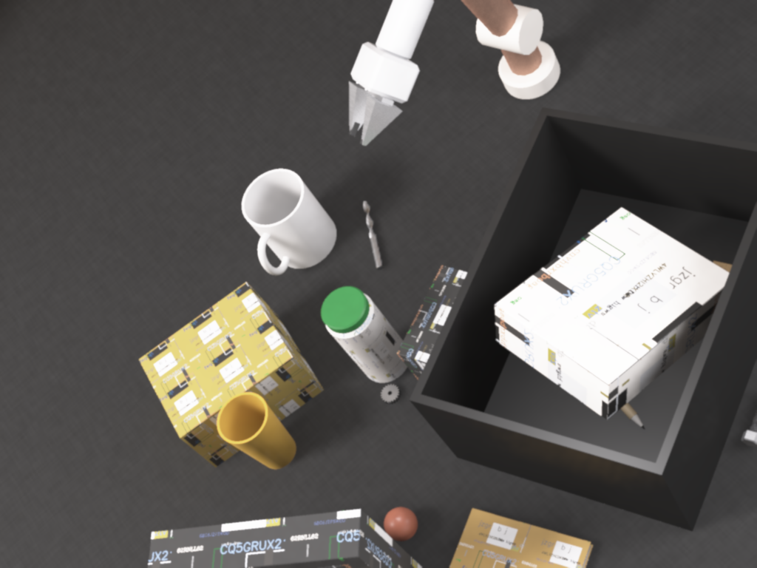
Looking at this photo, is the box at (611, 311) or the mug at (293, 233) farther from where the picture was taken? the mug
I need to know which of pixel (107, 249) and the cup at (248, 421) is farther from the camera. pixel (107, 249)
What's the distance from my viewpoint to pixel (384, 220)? 6.4 ft
